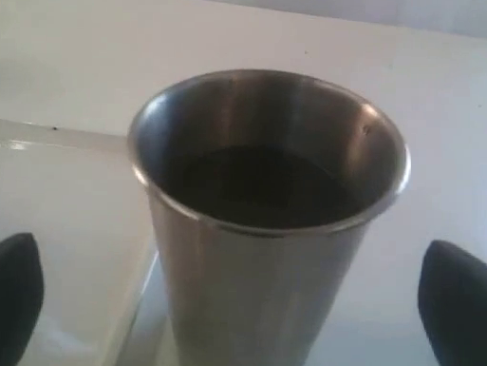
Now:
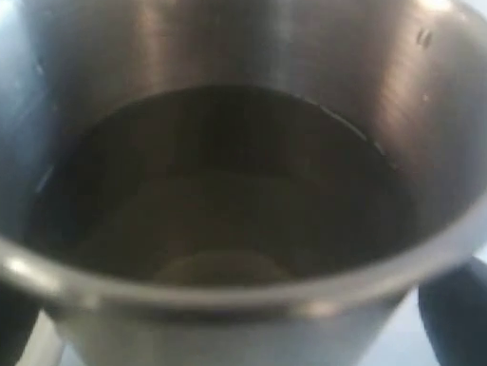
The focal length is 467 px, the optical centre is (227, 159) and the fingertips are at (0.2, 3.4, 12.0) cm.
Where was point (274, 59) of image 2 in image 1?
[288, 133]
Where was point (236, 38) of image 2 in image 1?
[272, 122]
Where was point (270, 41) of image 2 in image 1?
[287, 124]
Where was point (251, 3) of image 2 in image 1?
[279, 104]
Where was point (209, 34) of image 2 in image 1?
[256, 119]
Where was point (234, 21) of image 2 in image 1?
[271, 113]
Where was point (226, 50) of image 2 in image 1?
[265, 129]
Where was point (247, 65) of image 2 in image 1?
[276, 137]
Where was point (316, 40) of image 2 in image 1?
[312, 125]
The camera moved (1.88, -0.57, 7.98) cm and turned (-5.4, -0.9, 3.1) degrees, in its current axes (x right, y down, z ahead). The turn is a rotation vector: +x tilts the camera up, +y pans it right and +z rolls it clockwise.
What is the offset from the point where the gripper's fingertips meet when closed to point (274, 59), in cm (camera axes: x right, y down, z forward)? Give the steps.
In image 1: (288, 133)
Lens distortion: small
With the camera's turn undone = (288, 133) rotated by (5.4, 0.9, -3.1) degrees = (293, 85)
Parallax in y = 85 - 59 = 26 px
Pixels from centre = 85 - 159 = -74 px
Depth = (focal length * move down - pixels from centre * move ahead) / parallax = (467 * (-0.57) - (-74) * 7.98) / 26 = (-266.19 - (-590.52)) / 26 = 324.33 / 26 = 12.5 cm
Right of the camera = (x - centre x) * depth / focal length = (274 - 227) * 12.5 / 467 = 1.3 cm
Down from the camera = (y - centre y) * depth / focal length = (59 - 159) * 12.5 / 467 = -2.7 cm
Offset = (right, down, depth) - fingertips = (1.3, -2.7, 12.5) - (0.2, 3.4, 12.0) = (1.1, -6.1, 0.5) cm
Would closing now pinch that exact spot? no
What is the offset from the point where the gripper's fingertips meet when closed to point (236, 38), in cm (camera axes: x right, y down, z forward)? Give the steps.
In image 1: (272, 122)
Lens distortion: small
With the camera's turn undone = (272, 122) rotated by (5.4, 0.9, -3.1) degrees = (277, 75)
Parallax in x = 277 - 236 = 41 px
Pixels from centre = 277 - 227 = 50 px
Depth = (focal length * move right - pixels from centre * move ahead) / parallax = (467 * 1.88 - 50 * 7.98) / 41 = (877.96 - 399) / 41 = 478.96 / 41 = 11.7 cm
Right of the camera = (x - centre x) * depth / focal length = (236 - 227) * 11.7 / 467 = 0.2 cm
Down from the camera = (y - centre y) * depth / focal length = (38 - 159) * 11.7 / 467 = -3.0 cm
Offset = (right, down, depth) - fingertips = (0.2, -3.0, 11.7) - (0.2, 3.4, 12.0) = (0.0, -6.4, -0.3) cm
Would closing now pinch that exact spot? no
